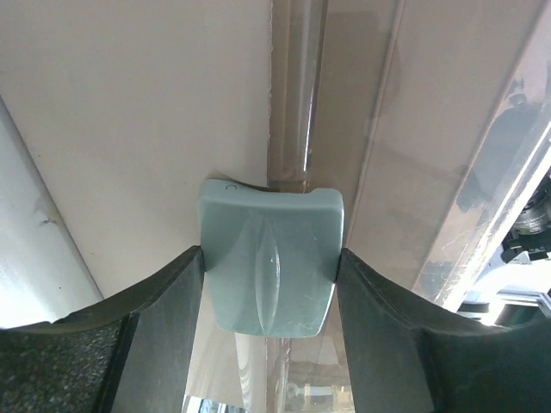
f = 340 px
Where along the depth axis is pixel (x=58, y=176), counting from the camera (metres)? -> roughly 0.138 m
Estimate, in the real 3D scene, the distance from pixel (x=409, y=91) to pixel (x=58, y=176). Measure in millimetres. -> roughly 140 mm
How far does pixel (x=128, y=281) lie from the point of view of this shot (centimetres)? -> roughly 18.3 cm
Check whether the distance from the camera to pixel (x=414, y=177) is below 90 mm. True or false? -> false
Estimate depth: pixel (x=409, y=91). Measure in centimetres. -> roughly 11.1 cm
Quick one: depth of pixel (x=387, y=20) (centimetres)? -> roughly 9.8 cm
